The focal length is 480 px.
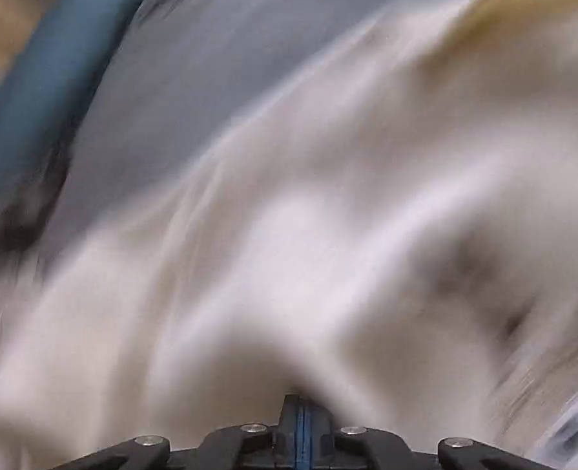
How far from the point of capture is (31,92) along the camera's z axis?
0.655 meters

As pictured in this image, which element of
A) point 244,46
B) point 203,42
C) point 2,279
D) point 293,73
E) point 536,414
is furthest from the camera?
point 2,279

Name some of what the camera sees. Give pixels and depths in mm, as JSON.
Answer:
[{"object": "teal cloth", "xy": [10, 120], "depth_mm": 628}, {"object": "pale garment", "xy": [444, 236], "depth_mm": 130}]

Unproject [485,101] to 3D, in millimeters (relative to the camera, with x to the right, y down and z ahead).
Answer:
(66, -47, 152)

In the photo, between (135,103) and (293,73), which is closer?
(293,73)

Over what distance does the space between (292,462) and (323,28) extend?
25.1 cm

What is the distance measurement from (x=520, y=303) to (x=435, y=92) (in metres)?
0.086

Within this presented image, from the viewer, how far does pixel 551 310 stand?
0.111 m

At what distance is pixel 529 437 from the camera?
100 millimetres

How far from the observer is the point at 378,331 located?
0.417 feet

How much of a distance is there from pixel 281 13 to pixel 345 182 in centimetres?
21.0

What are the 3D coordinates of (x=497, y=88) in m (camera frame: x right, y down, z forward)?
(0.070, -0.052, 0.150)

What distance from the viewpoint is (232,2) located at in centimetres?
41.5

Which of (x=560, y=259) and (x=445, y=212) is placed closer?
(x=560, y=259)

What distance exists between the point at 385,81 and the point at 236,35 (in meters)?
0.218

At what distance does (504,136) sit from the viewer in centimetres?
14.2

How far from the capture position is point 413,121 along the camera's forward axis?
0.170 meters

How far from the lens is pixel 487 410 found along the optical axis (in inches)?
4.22
